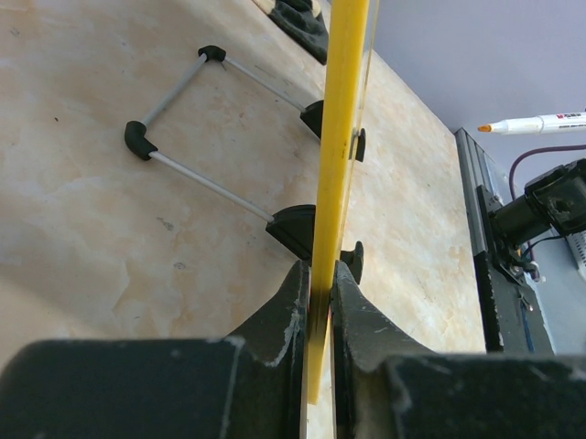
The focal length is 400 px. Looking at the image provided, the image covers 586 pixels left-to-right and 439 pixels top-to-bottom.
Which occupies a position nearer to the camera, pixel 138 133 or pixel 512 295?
pixel 138 133

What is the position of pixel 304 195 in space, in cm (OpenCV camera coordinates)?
(1.0, -2.0, 32.4)

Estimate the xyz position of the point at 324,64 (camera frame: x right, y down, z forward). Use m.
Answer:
(0.041, -0.197, 0.499)

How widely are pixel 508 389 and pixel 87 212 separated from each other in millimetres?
208

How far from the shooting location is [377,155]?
46.2cm

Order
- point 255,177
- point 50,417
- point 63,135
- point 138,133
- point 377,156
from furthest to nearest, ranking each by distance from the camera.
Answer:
point 377,156
point 255,177
point 138,133
point 63,135
point 50,417

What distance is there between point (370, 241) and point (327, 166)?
0.270 m

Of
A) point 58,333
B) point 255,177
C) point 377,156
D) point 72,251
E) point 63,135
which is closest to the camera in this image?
point 58,333

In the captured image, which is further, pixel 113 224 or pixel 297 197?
pixel 297 197

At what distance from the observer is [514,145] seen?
0.817 m

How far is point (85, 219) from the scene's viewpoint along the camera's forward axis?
0.198m

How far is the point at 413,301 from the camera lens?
1.118 ft

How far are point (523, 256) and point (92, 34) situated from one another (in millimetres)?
581

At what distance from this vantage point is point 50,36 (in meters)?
0.246

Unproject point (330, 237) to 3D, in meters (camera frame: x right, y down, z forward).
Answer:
(0.010, 0.005, 0.102)

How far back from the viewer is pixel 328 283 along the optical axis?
112 mm

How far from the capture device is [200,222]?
24.2cm

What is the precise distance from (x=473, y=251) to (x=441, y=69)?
0.416 metres

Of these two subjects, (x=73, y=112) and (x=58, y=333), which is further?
(x=73, y=112)

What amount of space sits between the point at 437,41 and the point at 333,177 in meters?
0.769

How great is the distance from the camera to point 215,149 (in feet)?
0.940

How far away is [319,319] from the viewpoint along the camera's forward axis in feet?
0.393

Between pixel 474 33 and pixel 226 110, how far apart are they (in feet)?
1.998
